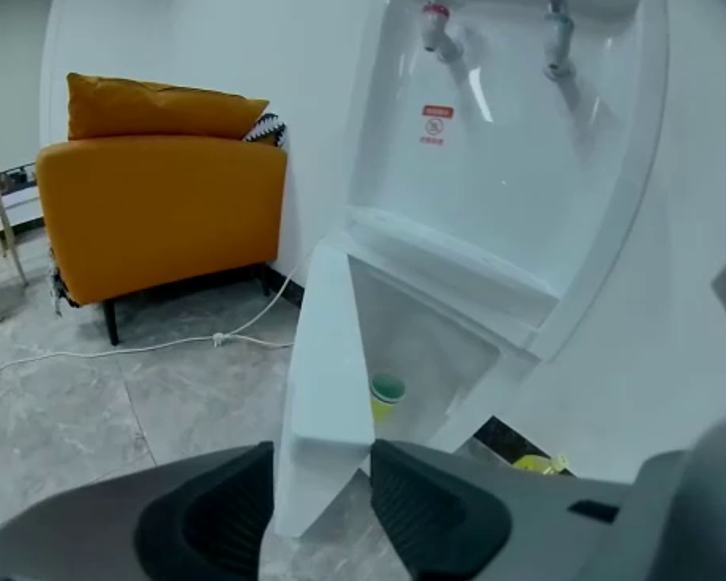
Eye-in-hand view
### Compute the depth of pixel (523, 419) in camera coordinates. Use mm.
474 mm.

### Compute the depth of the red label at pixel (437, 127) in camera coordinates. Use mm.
233 mm.

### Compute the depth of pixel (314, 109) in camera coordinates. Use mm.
604 mm.

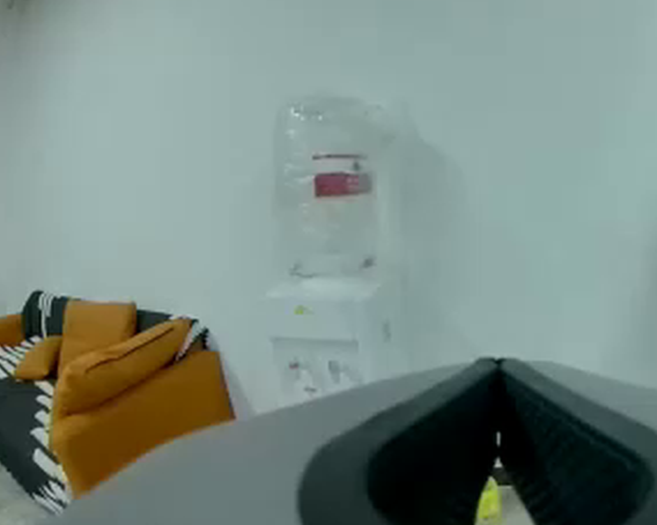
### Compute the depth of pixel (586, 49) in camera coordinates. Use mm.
678 mm.

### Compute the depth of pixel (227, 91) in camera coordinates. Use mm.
1251 mm.

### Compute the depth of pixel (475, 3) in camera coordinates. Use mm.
803 mm.

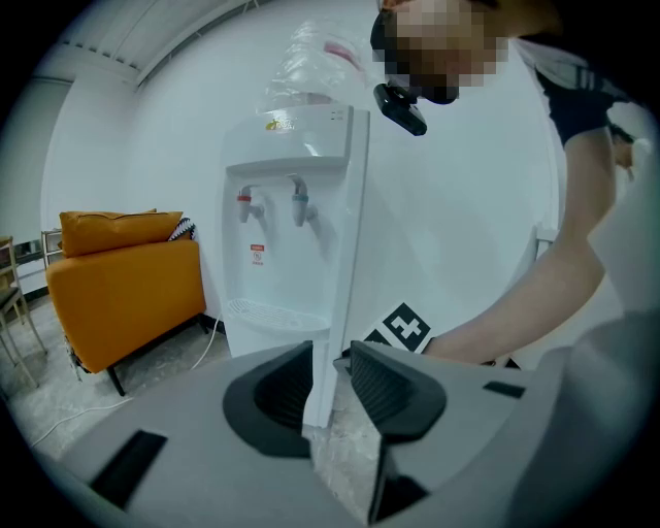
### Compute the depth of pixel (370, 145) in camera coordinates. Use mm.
443 mm.

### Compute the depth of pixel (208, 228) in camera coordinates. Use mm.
612 mm.

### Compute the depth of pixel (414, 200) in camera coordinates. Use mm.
463 mm.

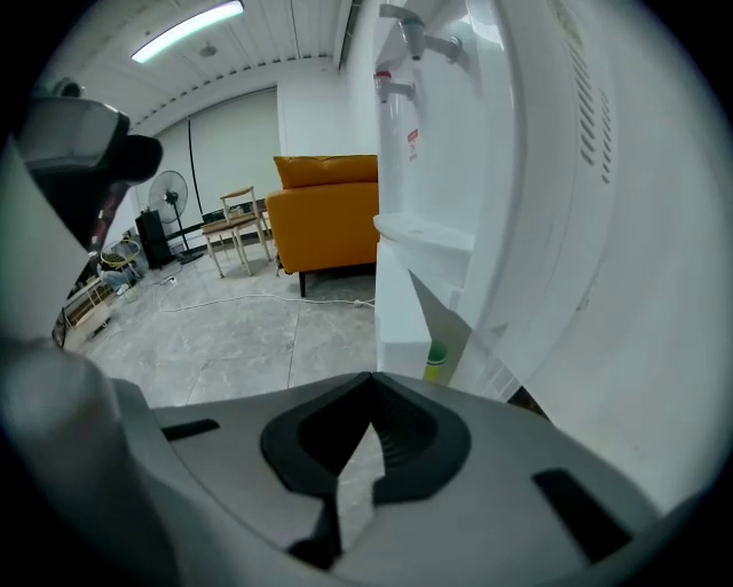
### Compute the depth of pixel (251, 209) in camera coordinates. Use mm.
2437 mm.

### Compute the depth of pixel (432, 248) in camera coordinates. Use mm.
138 mm.

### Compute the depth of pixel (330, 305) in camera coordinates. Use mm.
826 mm.

